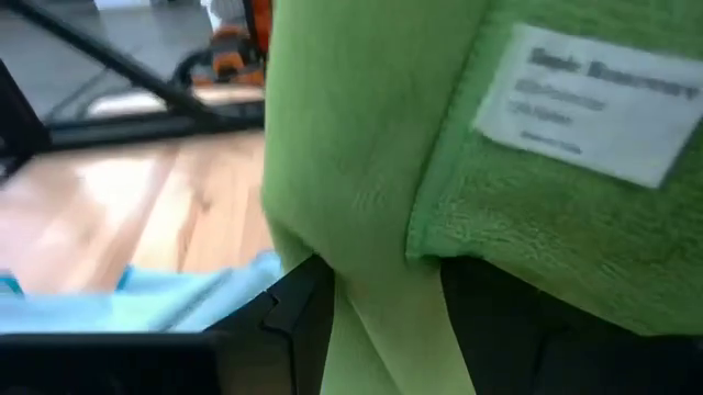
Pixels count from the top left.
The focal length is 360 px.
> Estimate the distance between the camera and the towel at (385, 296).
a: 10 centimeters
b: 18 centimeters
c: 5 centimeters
a: 10 centimeters
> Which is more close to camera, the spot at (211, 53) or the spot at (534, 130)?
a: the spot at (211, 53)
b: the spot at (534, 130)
b: the spot at (534, 130)
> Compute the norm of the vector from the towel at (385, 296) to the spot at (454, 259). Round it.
2 centimeters.
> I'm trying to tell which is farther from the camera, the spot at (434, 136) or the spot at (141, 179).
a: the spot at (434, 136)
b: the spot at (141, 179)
b: the spot at (141, 179)
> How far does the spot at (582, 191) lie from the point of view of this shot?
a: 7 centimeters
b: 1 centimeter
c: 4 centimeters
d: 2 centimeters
a: 7 centimeters
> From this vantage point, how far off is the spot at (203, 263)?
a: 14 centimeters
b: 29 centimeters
b: 29 centimeters
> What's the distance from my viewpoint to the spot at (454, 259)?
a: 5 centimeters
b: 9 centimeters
b: 9 centimeters
